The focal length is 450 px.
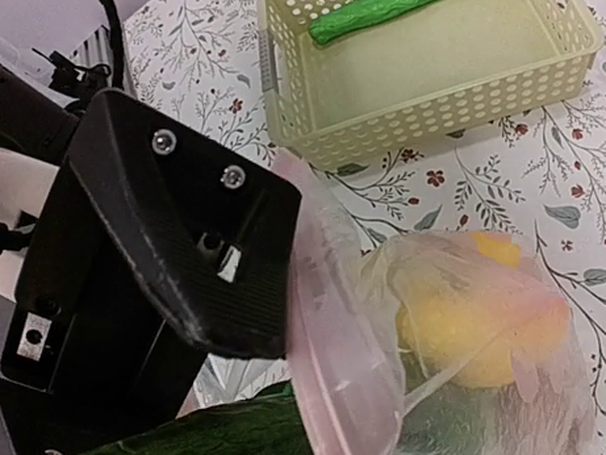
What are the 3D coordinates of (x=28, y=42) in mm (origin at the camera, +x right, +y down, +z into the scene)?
(-526, -337, 690)

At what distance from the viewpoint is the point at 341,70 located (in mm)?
464

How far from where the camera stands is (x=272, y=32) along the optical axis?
42.7cm

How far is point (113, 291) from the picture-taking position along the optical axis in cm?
12.8

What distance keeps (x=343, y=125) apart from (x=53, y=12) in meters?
0.657

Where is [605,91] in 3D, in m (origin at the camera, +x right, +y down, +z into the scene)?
(0.283, -0.128, 0.341)

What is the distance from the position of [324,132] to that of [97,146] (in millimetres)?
277

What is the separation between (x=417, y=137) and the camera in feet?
1.291

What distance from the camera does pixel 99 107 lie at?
3.90 inches

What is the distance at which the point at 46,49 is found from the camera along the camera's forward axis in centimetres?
72.1

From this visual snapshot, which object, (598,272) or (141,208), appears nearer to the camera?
(141,208)

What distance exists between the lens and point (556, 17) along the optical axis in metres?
0.340

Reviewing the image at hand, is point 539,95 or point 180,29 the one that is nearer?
point 539,95

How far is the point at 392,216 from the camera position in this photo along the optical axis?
399 millimetres

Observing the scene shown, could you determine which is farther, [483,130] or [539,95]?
[483,130]

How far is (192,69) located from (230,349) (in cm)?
57.5

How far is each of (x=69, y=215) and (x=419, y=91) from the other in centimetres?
37.7

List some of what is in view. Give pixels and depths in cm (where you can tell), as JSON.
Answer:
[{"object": "bag", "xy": [501, 424]}, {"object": "pink zipper", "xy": [337, 397]}, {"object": "basket", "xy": [448, 95], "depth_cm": 33.0}]
